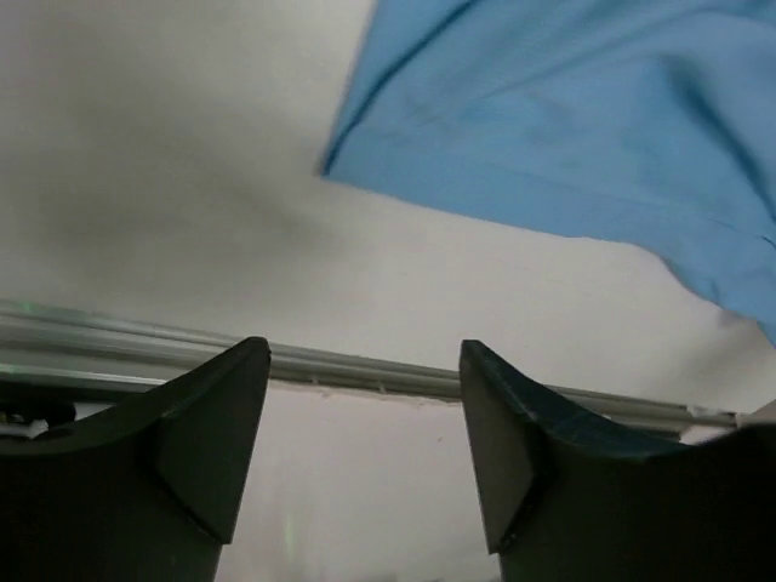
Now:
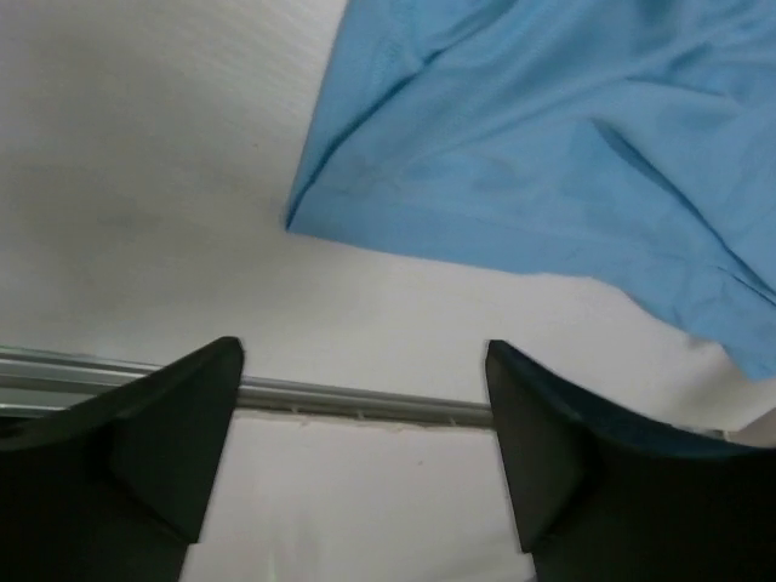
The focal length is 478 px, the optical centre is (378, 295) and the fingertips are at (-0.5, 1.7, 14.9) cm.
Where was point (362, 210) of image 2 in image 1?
[405, 158]
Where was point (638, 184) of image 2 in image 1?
[698, 139]
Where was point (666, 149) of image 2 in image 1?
[736, 98]
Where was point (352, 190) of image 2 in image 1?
[397, 135]
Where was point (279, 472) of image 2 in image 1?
[296, 445]
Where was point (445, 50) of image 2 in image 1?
out of view
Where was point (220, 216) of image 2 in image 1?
[251, 157]
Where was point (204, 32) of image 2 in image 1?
out of view
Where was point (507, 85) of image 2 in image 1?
[577, 13]
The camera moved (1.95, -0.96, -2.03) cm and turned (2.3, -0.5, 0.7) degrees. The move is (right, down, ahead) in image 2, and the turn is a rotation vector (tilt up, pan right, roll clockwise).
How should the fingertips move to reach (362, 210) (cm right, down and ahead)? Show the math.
In image 1: (405, 158)
Lens distortion: small
With the camera's turn undone = (405, 158) rotated by (-2.3, 0.5, -0.7) degrees = (407, 178)
Parallax in x = 407 - 362 = 45 px
Pixels from centre = 407 - 378 = 29 px
Depth = (focal length * move right - pixels from centre * move ahead) / parallax = (478 * 1.95 - 29 * (-2.03)) / 45 = (932.1 - (-58.87)) / 45 = 990.97 / 45 = 22.0 cm
Right of the camera = (x - centre x) * depth / focal length = (362 - 378) * 22.0 / 478 = -0.7 cm
Down from the camera = (y - centre y) * depth / focal length = (210 - 295) * 22.0 / 478 = -3.9 cm
Offset = (right, down, depth) - fingertips = (-0.7, -3.9, 22.0) - (-0.5, 1.7, 14.9) = (-0.2, -5.6, 7.1) cm
If I closed now, would that point be between the fingertips? no
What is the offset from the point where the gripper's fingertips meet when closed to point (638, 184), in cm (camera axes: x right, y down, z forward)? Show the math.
In image 1: (698, 139)
Lens distortion: small
With the camera's turn undone = (698, 139) rotated by (-2.3, 0.5, -0.7) degrees = (698, 155)
Parallax in x = 698 - 638 = 60 px
Pixels from centre = 698 - 378 = 320 px
Depth = (focal length * move right - pixels from centre * move ahead) / parallax = (478 * 1.95 - 320 * (-2.03)) / 60 = (932.1 - (-649.6)) / 60 = 1581.7 / 60 = 26.4 cm
Right of the camera: about 14.6 cm
Down from the camera: about -6.2 cm
Offset = (right, down, depth) - fingertips = (14.6, -6.2, 26.4) - (-0.5, 1.7, 14.9) = (15.1, -7.9, 11.5) cm
If I closed now, would that point be between the fingertips? no
